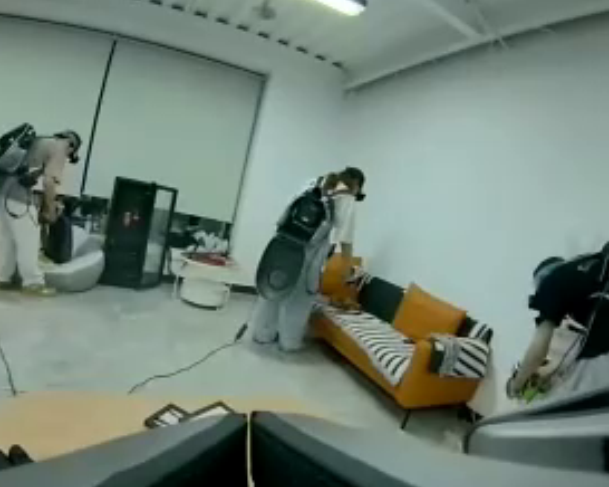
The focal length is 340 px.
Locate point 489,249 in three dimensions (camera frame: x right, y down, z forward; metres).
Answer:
(1.265, 0.030, 2.210)

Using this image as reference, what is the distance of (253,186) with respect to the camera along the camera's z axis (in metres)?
3.661

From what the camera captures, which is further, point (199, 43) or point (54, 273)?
point (199, 43)

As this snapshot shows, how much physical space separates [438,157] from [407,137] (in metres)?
0.461

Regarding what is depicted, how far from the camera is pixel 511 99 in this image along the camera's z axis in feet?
7.118

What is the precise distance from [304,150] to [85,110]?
243.2 cm

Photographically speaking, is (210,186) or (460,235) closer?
(460,235)

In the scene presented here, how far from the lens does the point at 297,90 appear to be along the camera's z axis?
146.35 inches

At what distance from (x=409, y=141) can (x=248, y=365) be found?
2364 mm

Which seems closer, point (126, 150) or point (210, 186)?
point (126, 150)

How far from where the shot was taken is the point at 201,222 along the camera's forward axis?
3.653 m

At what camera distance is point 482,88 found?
2.390 meters

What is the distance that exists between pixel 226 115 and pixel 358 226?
190.1cm

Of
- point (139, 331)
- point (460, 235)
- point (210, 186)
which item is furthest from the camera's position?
point (210, 186)

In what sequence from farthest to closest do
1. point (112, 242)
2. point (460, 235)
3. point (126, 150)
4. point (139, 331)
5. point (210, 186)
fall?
1. point (210, 186)
2. point (126, 150)
3. point (112, 242)
4. point (460, 235)
5. point (139, 331)

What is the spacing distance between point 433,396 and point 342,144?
2.965 metres

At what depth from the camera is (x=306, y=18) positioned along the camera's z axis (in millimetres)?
2878

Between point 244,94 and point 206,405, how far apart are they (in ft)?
11.718

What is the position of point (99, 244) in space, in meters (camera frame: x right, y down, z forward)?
(-1.892, -0.003, 2.752)

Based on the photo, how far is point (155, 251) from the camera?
308.8 centimetres

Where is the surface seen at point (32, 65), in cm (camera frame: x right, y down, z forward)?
(-266.7, -186.6, 251.1)

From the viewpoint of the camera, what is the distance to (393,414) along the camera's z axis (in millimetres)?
1881

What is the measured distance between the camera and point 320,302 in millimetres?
2708
